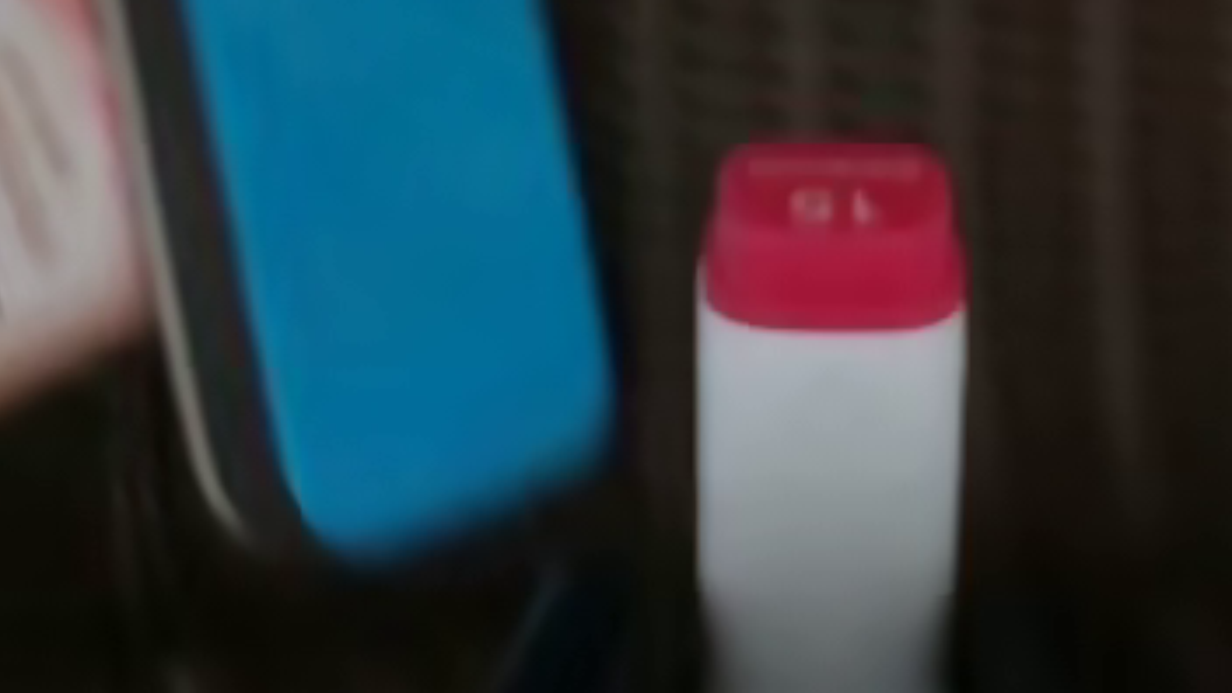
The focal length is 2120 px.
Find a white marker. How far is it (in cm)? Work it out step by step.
Pixel: (831, 376)
Edge pixels: (701, 535), (953, 535)
Size in the image = 953 - 701 = 252 px
Real size ≈ 1.3 cm
Depth = focal length × real size / size in the image = 2120 × 1.3 / 252 = 10.9 cm
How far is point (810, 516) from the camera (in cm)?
10.5
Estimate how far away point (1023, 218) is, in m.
0.290
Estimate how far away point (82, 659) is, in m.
0.258
